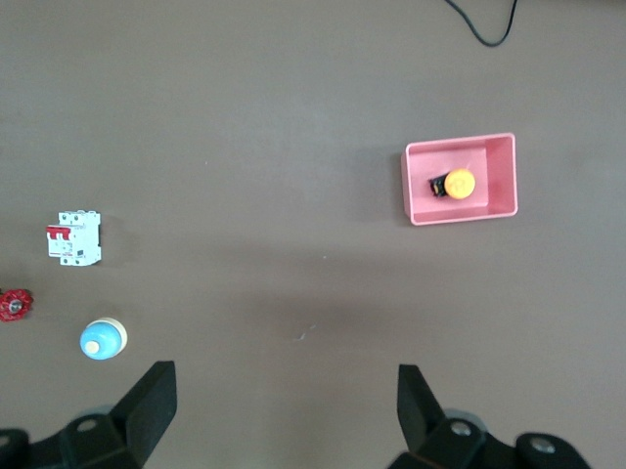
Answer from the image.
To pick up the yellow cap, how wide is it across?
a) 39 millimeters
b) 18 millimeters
a) 39 millimeters
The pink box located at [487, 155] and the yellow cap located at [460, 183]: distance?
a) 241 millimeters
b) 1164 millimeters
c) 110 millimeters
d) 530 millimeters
c) 110 millimeters
